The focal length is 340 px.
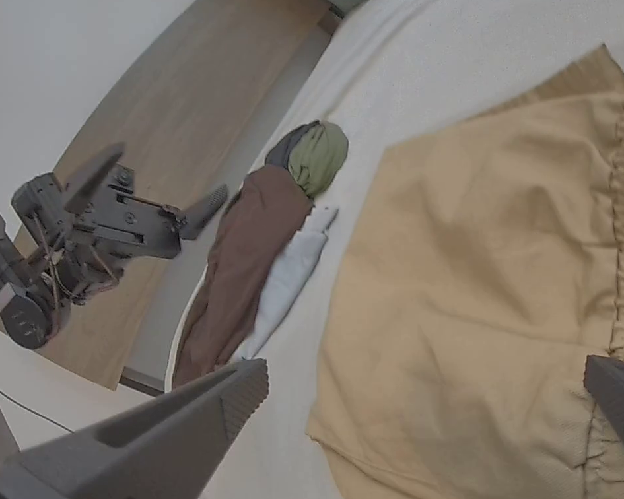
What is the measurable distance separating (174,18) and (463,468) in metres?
1.338

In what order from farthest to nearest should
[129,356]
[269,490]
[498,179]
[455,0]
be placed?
[129,356], [455,0], [269,490], [498,179]

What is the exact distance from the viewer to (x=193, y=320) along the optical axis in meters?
0.581

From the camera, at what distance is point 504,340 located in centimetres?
12.2

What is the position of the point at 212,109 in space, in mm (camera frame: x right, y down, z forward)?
(-321, -409, 1018)

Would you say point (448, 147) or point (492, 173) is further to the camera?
point (448, 147)

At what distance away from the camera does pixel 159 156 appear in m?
0.953

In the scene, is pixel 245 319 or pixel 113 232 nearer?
pixel 113 232

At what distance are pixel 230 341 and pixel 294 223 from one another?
0.571 feet

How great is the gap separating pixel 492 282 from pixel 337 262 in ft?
0.690

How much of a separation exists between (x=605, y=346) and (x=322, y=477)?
0.217 meters

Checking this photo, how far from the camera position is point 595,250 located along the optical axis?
0.097 metres

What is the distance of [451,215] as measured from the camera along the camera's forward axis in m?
0.176

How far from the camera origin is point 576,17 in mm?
177

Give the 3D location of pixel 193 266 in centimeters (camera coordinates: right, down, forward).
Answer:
(-32.8, 5.2, 97.9)

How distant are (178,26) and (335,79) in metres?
0.646

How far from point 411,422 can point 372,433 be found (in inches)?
1.07

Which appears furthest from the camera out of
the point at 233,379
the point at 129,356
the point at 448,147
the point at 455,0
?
the point at 129,356

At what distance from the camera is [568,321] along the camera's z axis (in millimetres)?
100

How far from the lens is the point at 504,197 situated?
0.146 m

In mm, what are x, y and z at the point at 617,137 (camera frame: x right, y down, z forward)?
(119, -42, 94)

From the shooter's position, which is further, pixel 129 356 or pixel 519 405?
pixel 129 356

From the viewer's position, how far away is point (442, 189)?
0.191 m
